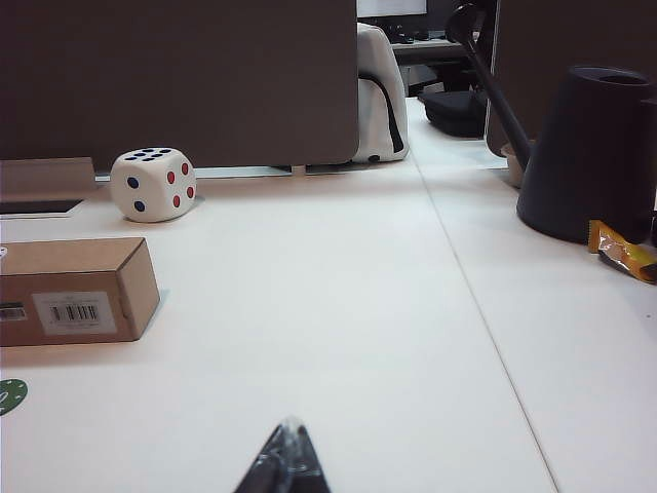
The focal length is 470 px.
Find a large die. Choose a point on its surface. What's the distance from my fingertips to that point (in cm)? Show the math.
Where the fingertips would meet: at (290, 426), depth ≈ 9.6 cm
Large die: at (151, 179), depth ≈ 59.1 cm
Forward = object depth - fingertip depth = 59.1 - 9.6 = 49.5 cm
Right of the fingertips ≈ -22.2 cm
Down from the fingertips ≈ -12.0 cm
Straight-line distance = √(forward² + right² + down²) = √(49.5² + (-22.2)² + (-12.0)²) = 55.6 cm
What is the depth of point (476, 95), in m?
0.95
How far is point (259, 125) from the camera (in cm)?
73.8
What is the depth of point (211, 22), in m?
0.67
